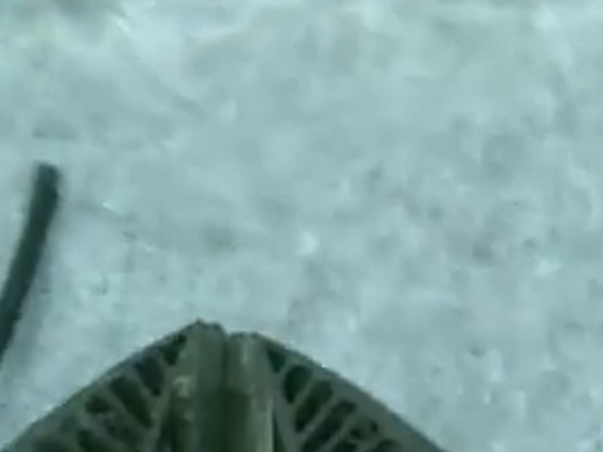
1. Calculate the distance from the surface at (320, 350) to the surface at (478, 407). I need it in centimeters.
Around 3 cm.
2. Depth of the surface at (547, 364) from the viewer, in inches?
It's roughly 7 in from the lens.
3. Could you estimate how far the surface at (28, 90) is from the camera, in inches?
Looks like 7 in.
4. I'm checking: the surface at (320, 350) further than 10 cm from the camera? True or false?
True
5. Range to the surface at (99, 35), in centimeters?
Around 17 cm.
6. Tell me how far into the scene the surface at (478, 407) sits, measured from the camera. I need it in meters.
About 0.19 m.
